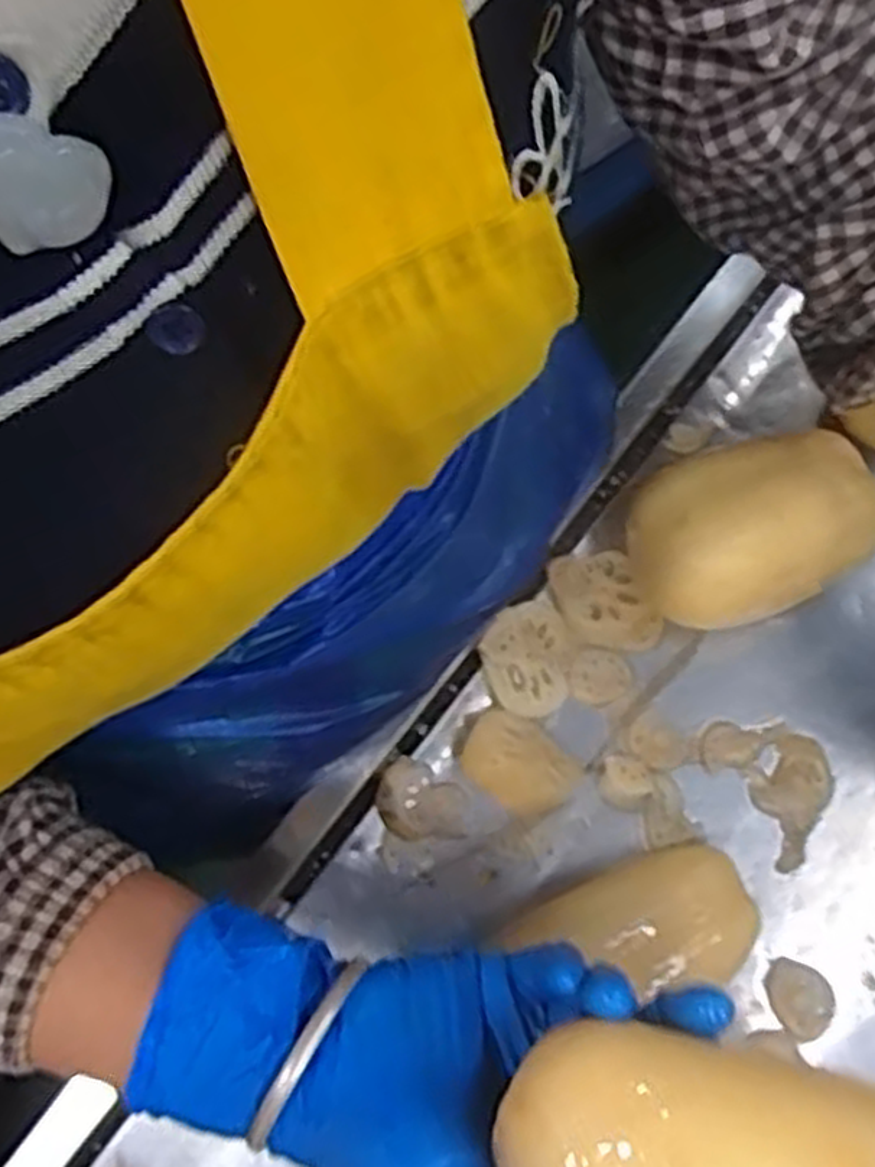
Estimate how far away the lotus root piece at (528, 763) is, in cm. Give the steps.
Edges: (469, 724), (565, 801)
True size ≈ 5.7 cm
Size in pixels = √((565 − 469)² + (801 − 724)²) = 123 px
Focal length ≈ 1030 px
Depth = focal length × true size ÷ size in pixels = 1030 × 5.7 ÷ 123 = 47.7 cm
